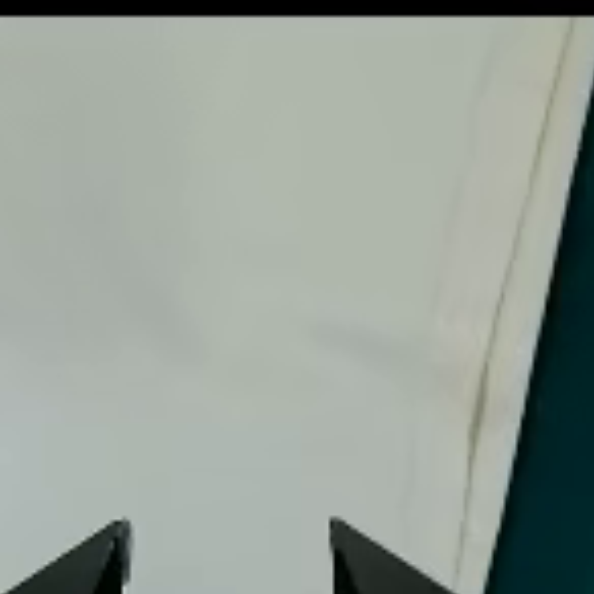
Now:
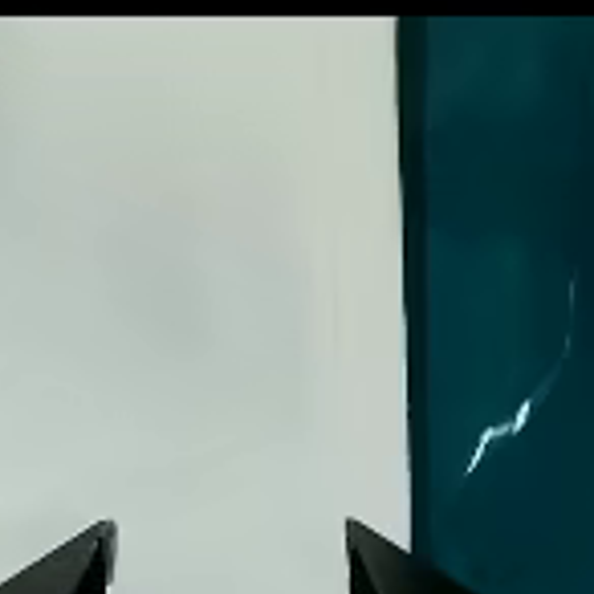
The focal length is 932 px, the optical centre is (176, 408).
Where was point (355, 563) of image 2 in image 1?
on the gripper
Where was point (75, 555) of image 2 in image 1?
on the gripper
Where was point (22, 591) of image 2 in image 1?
on the gripper
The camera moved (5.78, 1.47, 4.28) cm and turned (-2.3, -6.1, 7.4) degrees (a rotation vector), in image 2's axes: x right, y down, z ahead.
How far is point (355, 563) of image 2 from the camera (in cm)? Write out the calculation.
In image 1: it moves with the camera, so can't triangulate
Depth ~ 15.2 cm
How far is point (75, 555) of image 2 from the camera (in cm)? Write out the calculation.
In image 1: it moves with the camera, so can't triangulate
Depth ~ 15.0 cm
